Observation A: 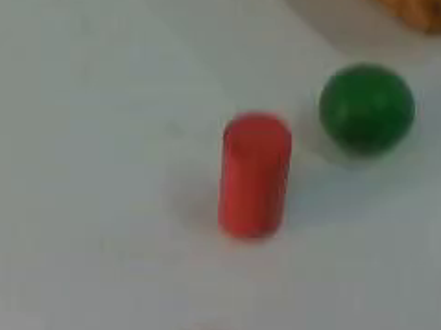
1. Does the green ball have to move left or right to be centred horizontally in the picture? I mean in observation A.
left
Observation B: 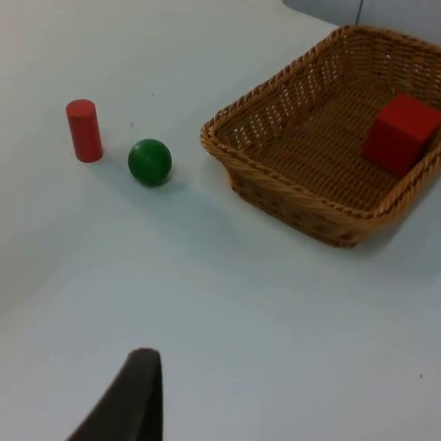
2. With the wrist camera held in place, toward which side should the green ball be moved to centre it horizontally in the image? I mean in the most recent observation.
right
